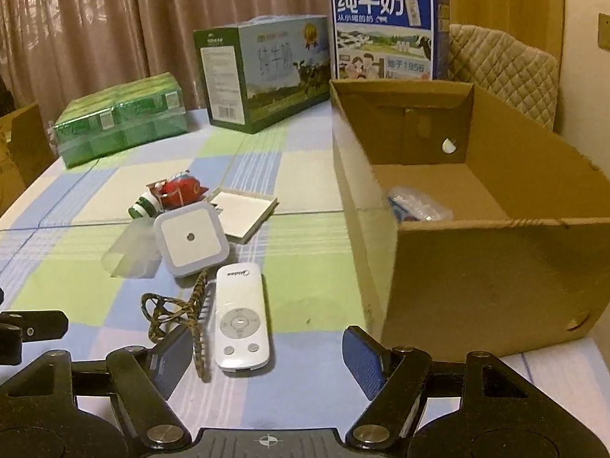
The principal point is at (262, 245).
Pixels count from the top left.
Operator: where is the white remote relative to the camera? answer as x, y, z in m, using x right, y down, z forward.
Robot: (-0.020, 0.066, 0.259)
